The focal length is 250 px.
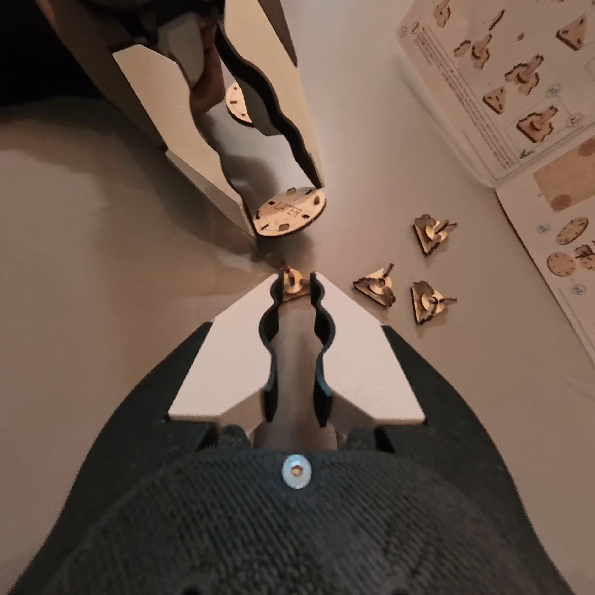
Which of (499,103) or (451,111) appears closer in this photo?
(499,103)

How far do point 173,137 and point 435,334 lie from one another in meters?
0.21

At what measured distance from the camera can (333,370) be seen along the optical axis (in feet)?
0.25

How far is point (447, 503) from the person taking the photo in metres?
0.05

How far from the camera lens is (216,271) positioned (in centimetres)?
18.6

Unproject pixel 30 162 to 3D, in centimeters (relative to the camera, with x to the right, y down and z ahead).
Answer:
(-20.5, -10.4, 19.4)

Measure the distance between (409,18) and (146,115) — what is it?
266mm

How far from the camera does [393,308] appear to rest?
0.19 m

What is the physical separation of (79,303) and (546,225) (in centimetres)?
35.3

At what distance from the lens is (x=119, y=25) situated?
0.11m

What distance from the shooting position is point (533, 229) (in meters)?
0.21

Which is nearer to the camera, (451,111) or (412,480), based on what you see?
(412,480)

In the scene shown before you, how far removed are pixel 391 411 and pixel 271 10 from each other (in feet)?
0.63

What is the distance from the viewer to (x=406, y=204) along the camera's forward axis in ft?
0.71

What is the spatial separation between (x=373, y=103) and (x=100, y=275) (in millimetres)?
278

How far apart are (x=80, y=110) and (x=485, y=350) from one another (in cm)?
37.7

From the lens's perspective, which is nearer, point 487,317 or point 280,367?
point 280,367

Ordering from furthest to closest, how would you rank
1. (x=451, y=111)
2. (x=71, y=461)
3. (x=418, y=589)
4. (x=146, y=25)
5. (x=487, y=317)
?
(x=451, y=111)
(x=487, y=317)
(x=71, y=461)
(x=146, y=25)
(x=418, y=589)

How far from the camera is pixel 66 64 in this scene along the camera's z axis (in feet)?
0.64

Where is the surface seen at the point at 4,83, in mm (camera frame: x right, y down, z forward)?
(-223, -162, 192)

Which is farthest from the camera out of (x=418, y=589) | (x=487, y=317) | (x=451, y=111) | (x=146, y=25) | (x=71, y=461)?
(x=451, y=111)

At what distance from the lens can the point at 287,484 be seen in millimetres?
48

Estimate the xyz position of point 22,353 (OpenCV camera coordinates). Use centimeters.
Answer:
(-17.4, 3.6, 16.1)
